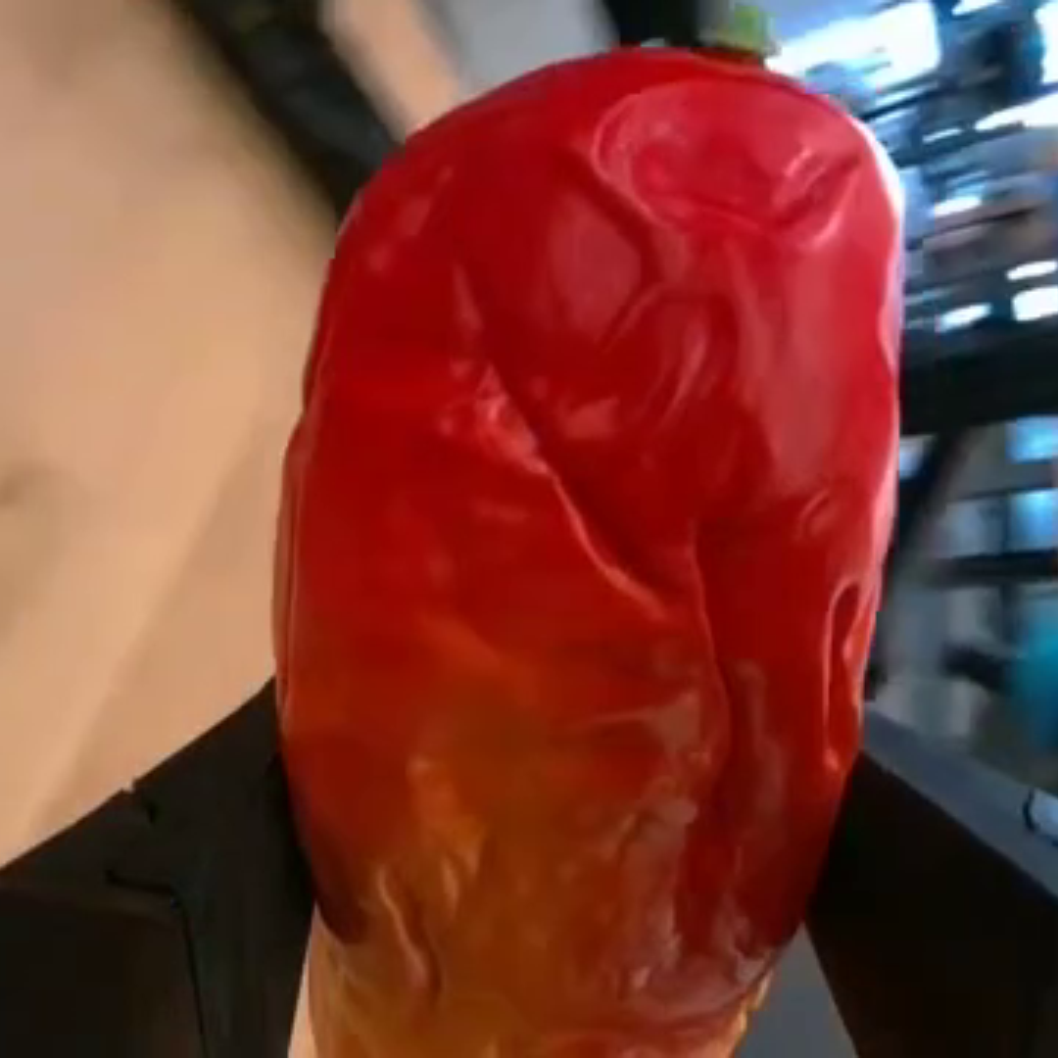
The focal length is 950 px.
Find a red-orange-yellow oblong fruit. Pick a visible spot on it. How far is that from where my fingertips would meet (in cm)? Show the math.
Where the fingertips would meet: pixel (548, 705), depth ≈ 11.0 cm
Red-orange-yellow oblong fruit: pixel (592, 468), depth ≈ 7.2 cm
Forward = object depth - fingertip depth = 7.2 - 11.0 = -3.8 cm
Right of the fingertips ≈ 0.0 cm
Down from the fingertips ≈ -2.4 cm
Total distance = √(forward² + right² + down²) = √((-3.8)² + 0.0² + (-2.4)²) = 4.5 cm
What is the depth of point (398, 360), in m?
0.07
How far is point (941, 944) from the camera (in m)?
0.07
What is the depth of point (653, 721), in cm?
7.4
